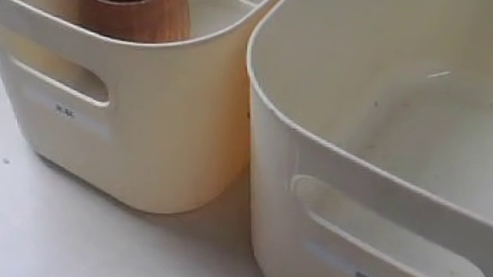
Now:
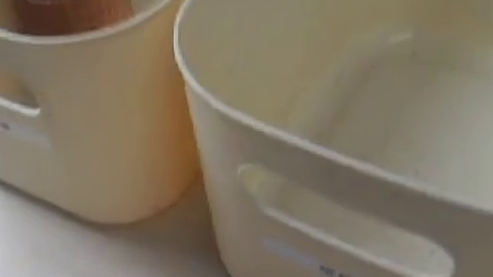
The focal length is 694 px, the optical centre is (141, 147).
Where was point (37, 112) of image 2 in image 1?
[105, 105]
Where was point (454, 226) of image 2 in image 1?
[491, 249]
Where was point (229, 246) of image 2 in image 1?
[268, 248]
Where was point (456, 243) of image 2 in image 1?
[491, 264]
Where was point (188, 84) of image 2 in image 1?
[258, 98]
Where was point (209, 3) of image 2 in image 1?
[280, 25]
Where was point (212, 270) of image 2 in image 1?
[245, 269]
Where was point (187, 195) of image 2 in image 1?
[225, 198]
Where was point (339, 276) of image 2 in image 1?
out of view
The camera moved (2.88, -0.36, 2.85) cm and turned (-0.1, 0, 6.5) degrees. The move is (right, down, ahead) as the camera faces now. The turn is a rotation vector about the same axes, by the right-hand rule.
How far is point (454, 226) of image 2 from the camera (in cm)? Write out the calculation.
In image 1: (491, 249)
Lens distortion: small
Corrected for the turn = (491, 249) rotated by (0.1, 0, -6.5) degrees = (500, 208)
Shift in x = 500 − 454 = 46 px
Pixels from centre = 500 − 141 = 359 px
Depth = (focal length × move right − pixels from centre × move ahead) ÷ shift = (694 × 2.88 − 359 × 2.85) ÷ 46 = (1998.72 − 1023.15) ÷ 46 = 975.57 ÷ 46 = 21.2 cm
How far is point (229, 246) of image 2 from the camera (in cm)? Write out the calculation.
In image 1: (268, 248)
Lens distortion: small
Corrected for the turn = (268, 248) rotated by (0.1, 0, -6.5) degrees = (279, 232)
Shift in x = 279 − 229 = 50 px
Pixels from centre = 279 − 141 = 138 px
Depth = (focal length × move right − pixels from centre × move ahead) ÷ shift = (694 × 2.88 − 138 × 2.85) ÷ 50 = (1998.72 − 393.3) ÷ 50 = 1605.42 ÷ 50 = 32.1 cm
